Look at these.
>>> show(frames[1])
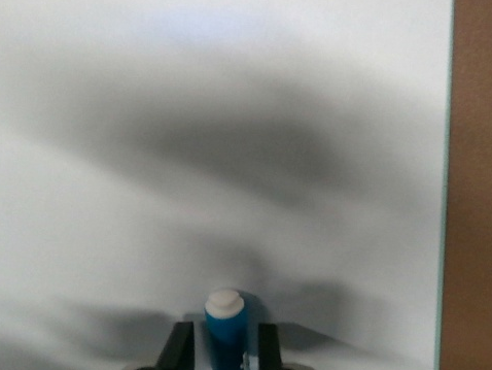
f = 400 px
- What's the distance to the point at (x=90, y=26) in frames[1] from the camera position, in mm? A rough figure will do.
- 138 mm or so.
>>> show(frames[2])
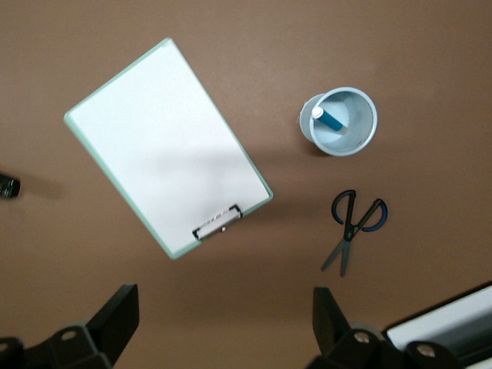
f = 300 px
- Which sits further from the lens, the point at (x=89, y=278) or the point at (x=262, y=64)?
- I think the point at (x=89, y=278).
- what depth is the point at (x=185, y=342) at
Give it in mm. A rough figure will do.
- About 588 mm from the camera.
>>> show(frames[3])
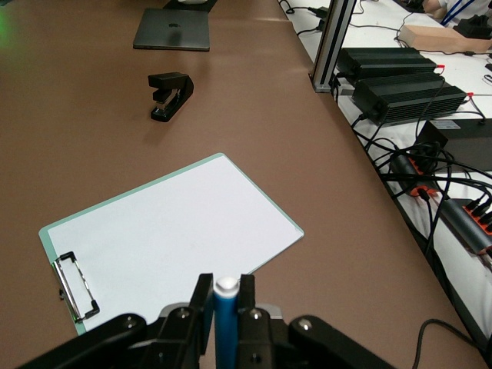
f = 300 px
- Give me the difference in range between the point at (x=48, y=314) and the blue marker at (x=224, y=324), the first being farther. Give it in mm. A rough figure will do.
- The gap is 191 mm.
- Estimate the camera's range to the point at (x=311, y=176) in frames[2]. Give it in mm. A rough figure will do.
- The depth is 507 mm.
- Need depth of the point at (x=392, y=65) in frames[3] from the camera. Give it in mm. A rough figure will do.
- Close to 788 mm.
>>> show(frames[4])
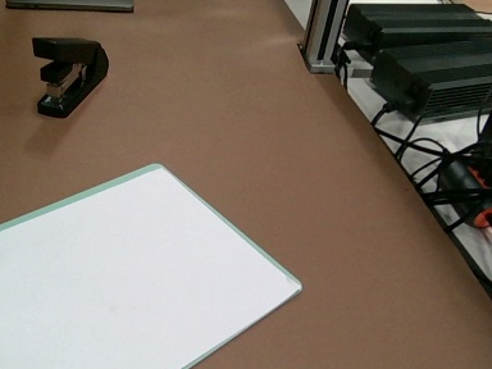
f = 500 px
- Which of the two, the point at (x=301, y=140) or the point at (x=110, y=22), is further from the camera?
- It's the point at (x=110, y=22).
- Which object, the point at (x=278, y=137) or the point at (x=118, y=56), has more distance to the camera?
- It would be the point at (x=118, y=56).
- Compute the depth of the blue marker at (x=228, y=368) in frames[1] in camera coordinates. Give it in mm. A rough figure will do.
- Approximately 153 mm.
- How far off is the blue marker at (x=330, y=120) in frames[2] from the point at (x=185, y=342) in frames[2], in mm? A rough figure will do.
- Somewhere around 499 mm.
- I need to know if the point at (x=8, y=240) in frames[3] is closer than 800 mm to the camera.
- yes
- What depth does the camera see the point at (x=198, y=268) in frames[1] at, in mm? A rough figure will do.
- Close to 157 mm.
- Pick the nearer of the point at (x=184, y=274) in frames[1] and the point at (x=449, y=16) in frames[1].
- The nearer one is the point at (x=449, y=16) in frames[1].
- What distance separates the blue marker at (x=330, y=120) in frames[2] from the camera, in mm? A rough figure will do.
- The camera is 409 mm from the blue marker at (x=330, y=120) in frames[2].
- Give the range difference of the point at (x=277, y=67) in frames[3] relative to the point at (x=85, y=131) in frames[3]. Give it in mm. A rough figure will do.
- Approximately 268 mm.
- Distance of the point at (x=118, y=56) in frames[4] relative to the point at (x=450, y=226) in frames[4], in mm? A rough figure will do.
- approx 512 mm
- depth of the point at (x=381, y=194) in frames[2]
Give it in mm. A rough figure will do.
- The camera is 513 mm from the point at (x=381, y=194) in frames[2].
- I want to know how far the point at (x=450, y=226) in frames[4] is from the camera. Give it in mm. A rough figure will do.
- Somewhere near 544 mm.
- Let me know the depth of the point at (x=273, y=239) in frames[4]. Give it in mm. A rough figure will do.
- Approximately 480 mm.
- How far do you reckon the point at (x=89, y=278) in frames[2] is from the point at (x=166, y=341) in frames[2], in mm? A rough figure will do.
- Around 194 mm.
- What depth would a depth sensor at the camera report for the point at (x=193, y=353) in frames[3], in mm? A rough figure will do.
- The point at (x=193, y=353) in frames[3] sits about 105 mm away.
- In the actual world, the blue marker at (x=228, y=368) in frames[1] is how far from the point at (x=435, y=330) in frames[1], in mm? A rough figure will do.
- roughly 86 mm
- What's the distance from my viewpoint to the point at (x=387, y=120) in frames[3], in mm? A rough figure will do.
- Maybe 670 mm.
